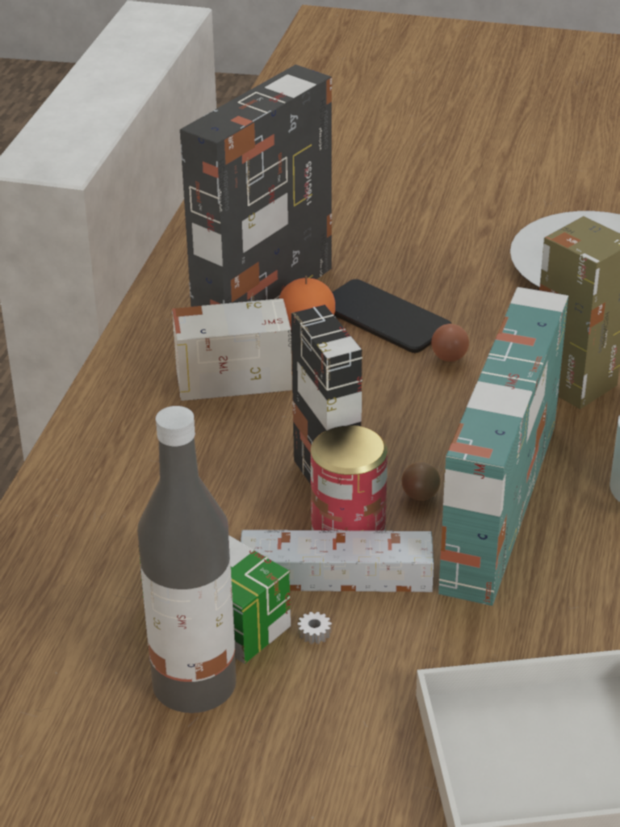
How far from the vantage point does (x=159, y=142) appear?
286.1 cm

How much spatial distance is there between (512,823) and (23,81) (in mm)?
3590

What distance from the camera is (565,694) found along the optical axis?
1464 millimetres

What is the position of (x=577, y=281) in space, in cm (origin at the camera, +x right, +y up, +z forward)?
(28.0, 13.8, 171.7)

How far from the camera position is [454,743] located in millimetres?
1419

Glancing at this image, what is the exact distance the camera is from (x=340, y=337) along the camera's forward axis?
1.584m

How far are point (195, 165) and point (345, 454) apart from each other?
1.351ft

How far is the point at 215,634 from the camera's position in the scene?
1.406 m

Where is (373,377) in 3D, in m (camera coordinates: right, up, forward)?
(0.072, 0.041, 1.851)

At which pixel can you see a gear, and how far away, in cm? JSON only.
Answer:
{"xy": [316, 632], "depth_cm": 151.5}

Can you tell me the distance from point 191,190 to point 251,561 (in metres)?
0.498

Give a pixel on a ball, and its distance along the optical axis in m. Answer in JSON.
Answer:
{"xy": [450, 342], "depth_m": 1.845}

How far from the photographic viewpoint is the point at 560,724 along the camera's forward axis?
143.5 cm

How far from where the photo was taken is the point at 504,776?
1390 mm

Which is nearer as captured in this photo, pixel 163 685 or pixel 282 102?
pixel 163 685

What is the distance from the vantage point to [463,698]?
4.792ft

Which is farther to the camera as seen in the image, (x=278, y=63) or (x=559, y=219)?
(x=278, y=63)

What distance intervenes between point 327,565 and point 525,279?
602mm

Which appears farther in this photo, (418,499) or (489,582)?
(418,499)
